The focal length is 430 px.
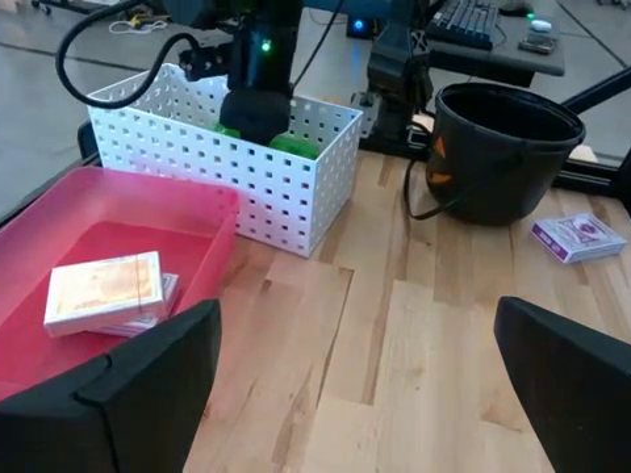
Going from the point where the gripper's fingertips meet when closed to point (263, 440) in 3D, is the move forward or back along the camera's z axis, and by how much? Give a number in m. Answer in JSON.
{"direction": "forward", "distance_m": 0.208}

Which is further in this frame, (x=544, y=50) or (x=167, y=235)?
(x=544, y=50)

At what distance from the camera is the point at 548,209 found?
0.597 metres

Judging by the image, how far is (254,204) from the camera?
18.12 inches

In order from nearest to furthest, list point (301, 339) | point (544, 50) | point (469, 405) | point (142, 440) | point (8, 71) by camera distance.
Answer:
point (142, 440) → point (469, 405) → point (301, 339) → point (544, 50) → point (8, 71)

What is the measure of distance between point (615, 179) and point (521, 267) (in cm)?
27.7

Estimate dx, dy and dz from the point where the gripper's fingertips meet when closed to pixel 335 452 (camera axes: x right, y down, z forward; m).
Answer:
(0.003, 0.141, 0.205)

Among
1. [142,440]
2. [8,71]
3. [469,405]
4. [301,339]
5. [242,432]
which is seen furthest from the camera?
[8,71]

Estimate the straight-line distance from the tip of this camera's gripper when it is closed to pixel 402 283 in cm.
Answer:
36.2

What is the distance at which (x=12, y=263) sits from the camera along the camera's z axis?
395mm

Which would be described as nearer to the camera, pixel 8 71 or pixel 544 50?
pixel 544 50

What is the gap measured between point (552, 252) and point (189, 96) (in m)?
0.514

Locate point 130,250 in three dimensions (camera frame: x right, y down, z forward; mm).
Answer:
(-201, 15, 466)

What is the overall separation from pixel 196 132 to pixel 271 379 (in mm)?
252

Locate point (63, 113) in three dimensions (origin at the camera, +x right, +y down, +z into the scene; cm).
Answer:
(-153.0, -74.7, 260.1)

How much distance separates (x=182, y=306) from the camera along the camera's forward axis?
0.332 meters

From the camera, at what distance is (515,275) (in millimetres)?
484

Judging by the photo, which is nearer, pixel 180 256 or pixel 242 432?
pixel 242 432

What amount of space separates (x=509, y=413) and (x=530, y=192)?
0.876 feet

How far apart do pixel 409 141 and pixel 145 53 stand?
3509 millimetres

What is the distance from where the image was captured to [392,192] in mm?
597

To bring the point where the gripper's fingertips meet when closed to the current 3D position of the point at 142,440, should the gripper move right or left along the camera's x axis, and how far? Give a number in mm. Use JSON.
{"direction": "left", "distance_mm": 40}

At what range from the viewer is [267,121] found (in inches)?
15.69

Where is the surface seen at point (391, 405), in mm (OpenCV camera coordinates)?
(62, 139, 347)

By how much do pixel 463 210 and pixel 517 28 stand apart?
37.05 inches

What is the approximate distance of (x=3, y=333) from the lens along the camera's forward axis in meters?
0.370

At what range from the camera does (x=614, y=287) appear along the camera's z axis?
18.94 inches
